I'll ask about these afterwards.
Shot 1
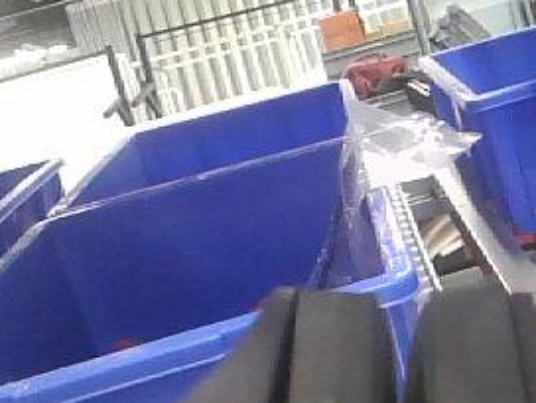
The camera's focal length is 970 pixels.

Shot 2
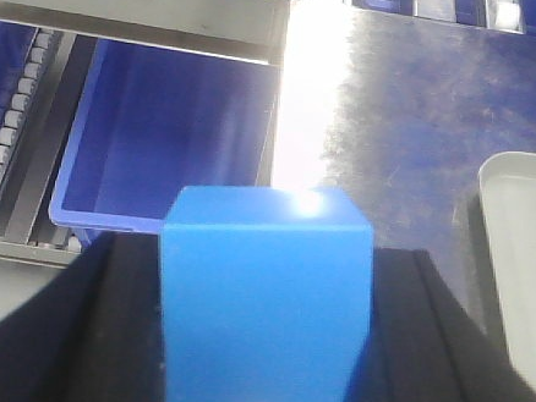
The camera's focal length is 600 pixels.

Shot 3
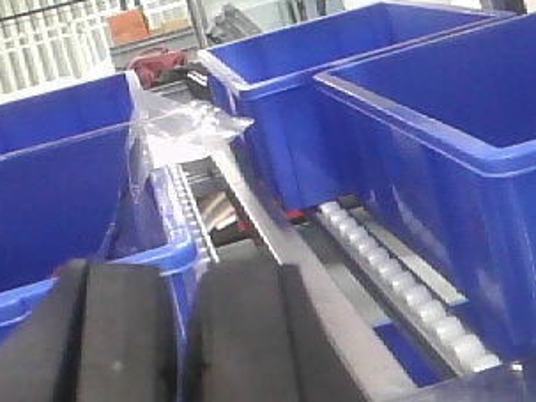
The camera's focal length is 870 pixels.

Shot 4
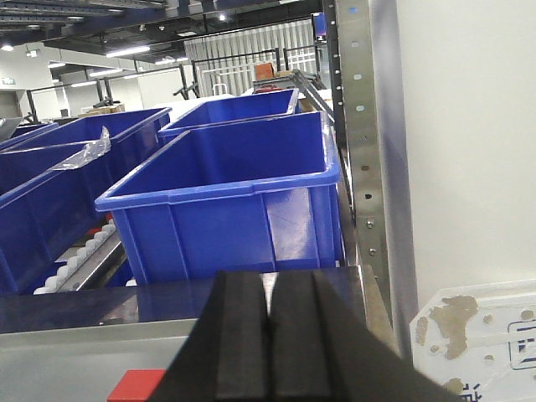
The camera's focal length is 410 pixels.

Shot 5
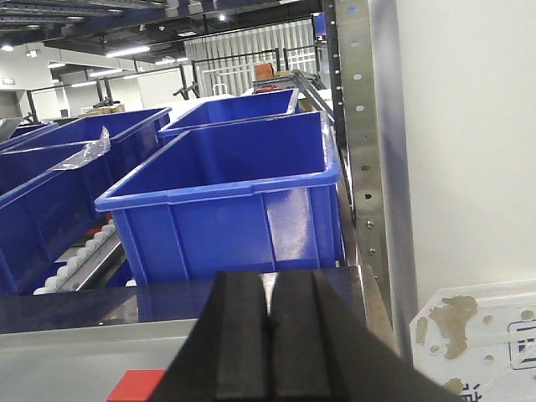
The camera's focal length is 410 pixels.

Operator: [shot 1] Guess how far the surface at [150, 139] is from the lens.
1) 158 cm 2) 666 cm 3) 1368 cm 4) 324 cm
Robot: 1)
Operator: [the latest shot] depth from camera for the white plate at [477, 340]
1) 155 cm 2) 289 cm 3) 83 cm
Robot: 3)
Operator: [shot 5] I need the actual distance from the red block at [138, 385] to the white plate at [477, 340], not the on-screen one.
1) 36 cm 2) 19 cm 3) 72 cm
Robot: 3)
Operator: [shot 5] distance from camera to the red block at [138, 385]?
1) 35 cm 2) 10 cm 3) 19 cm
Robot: 1)
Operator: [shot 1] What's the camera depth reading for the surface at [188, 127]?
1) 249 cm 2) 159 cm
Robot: 2)
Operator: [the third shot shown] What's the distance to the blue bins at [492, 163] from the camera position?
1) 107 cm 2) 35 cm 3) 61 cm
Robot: 3)
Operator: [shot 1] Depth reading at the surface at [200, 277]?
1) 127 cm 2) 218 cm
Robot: 1)
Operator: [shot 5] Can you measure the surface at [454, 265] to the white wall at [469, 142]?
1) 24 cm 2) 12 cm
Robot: 1)
